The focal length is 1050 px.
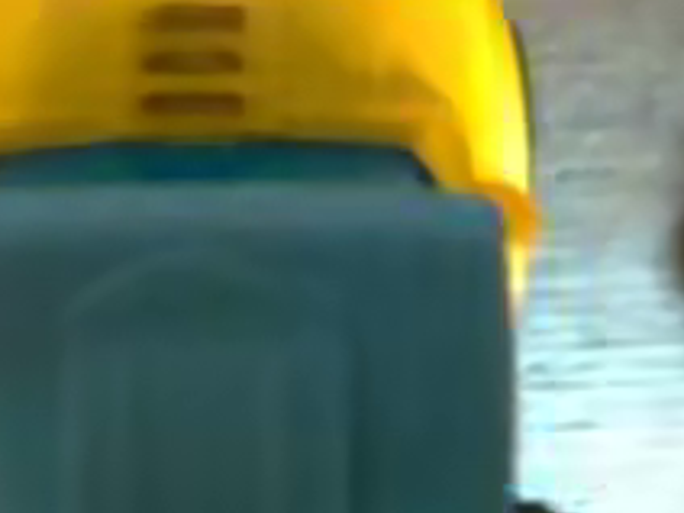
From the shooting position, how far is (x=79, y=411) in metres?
0.07

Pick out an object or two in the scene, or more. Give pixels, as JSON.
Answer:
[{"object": "truck", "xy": [188, 156]}]

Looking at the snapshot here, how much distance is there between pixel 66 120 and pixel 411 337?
0.095ft

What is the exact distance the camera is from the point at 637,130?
0.13 meters

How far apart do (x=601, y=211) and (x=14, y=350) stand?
89 mm

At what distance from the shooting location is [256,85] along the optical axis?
7.8 cm

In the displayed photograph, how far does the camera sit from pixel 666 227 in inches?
5.47

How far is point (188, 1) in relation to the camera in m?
0.08

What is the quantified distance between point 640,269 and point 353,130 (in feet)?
0.23

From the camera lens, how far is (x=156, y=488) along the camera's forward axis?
0.216 ft

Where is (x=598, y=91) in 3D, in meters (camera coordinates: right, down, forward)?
(0.029, -0.019, 0.132)

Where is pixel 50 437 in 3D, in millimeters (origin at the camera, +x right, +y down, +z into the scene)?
(-18, 12, 65)

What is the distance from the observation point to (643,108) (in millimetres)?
133

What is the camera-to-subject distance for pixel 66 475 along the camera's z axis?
6.5 centimetres
